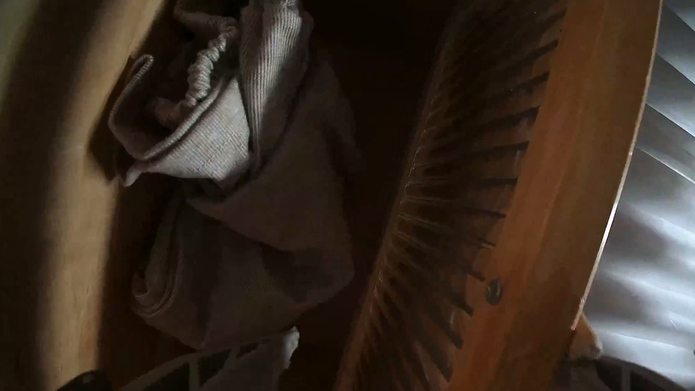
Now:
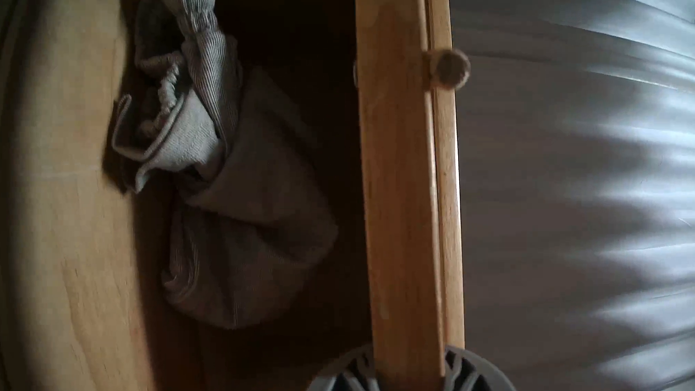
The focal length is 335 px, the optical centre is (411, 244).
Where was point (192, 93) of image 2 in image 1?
[233, 86]
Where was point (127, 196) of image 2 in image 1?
[112, 185]
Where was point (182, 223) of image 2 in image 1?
[175, 220]
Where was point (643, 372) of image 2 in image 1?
out of view
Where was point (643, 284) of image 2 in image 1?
hidden
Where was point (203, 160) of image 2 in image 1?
[221, 176]
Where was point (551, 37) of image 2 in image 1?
hidden
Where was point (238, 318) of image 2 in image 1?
[209, 339]
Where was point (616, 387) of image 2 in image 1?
out of view
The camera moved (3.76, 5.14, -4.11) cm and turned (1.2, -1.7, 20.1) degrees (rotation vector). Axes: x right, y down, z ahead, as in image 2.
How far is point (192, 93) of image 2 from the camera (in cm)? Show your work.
In image 1: (233, 86)
Lens distortion: too large to triangulate
Depth: about 17.5 cm
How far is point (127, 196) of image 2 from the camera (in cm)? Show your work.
In image 1: (112, 185)
Lens distortion: too large to triangulate
Depth: about 18.1 cm
